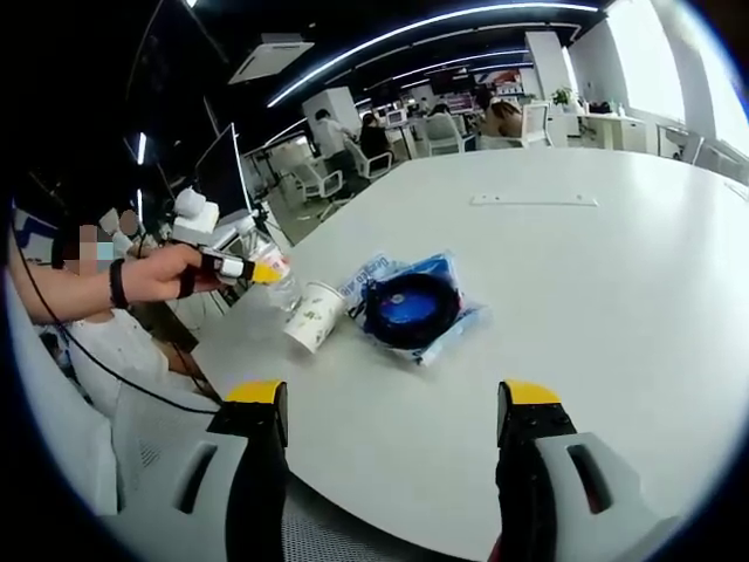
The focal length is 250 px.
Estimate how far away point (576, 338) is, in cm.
19.3
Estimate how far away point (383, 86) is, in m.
2.860
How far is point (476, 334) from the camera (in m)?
0.250
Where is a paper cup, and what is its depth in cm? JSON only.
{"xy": [321, 307], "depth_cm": 30.0}
